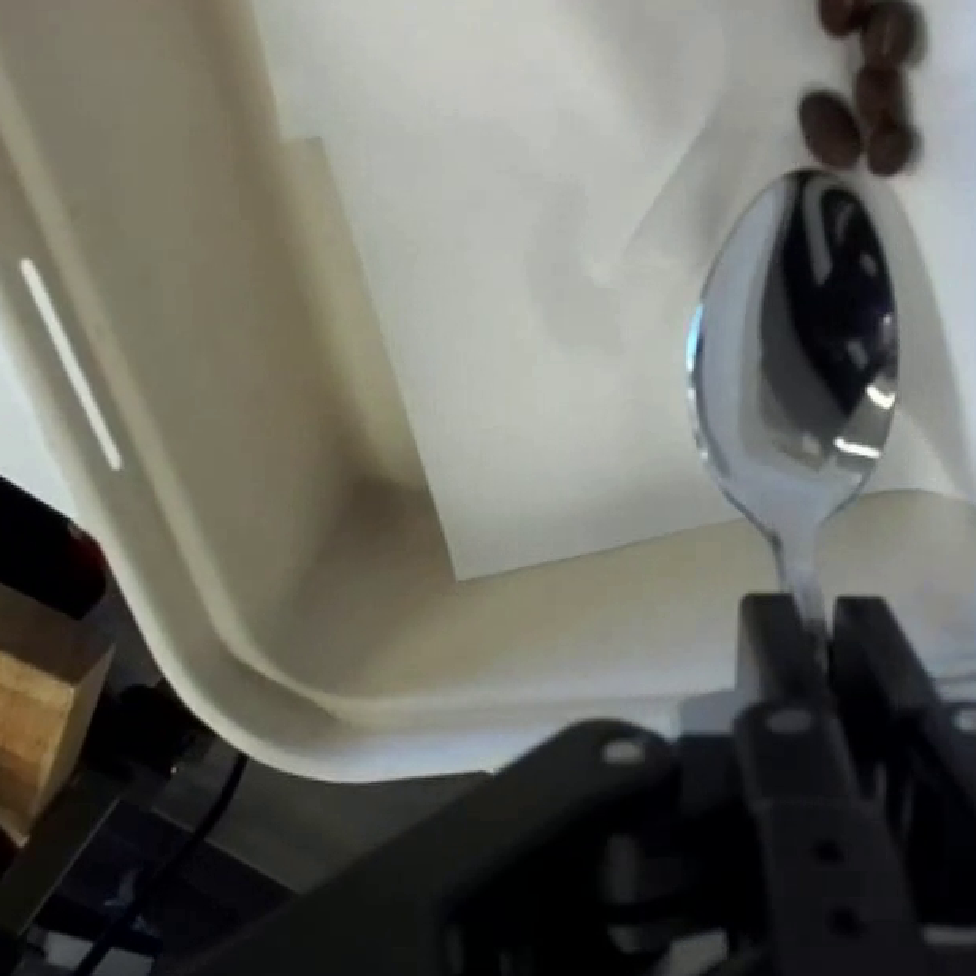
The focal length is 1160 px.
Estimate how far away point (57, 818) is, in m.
0.448
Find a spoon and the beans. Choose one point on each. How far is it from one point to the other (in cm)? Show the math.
Spoon: pixel (799, 374), depth ≈ 17.6 cm
Beans: pixel (884, 94), depth ≈ 17.7 cm
Gap across the image ≈ 4.5 cm
Depth gap = 17.7 - 17.6 = 0.1 cm
Distance = √(gap across the image² + depth gap²) = √(4.5² + 0.1²) = 4.5 cm
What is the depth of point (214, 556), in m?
0.201
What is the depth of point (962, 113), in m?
0.177
